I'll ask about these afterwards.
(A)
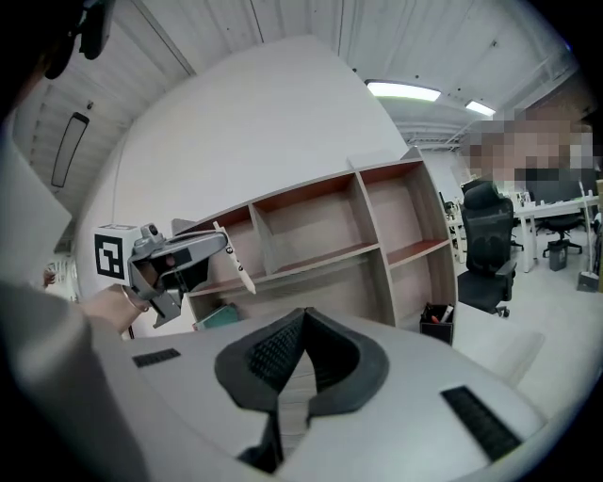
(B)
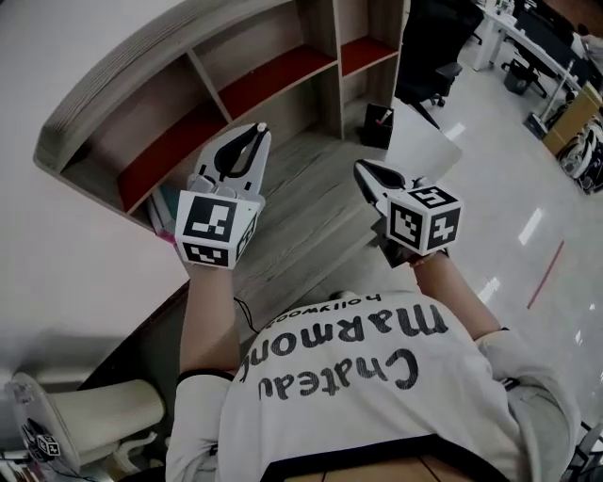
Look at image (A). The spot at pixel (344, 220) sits 48.4 centimeters from the camera.
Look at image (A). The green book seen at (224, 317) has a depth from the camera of 41.6 centimeters.
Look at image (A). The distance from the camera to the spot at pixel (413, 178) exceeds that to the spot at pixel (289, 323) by 33.7 centimeters.
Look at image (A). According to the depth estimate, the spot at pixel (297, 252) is 48.7 centimeters from the camera.
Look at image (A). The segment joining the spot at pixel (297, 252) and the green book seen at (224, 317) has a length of 34.7 centimeters.
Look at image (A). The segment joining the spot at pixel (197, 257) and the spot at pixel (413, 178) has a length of 63.8 centimeters.
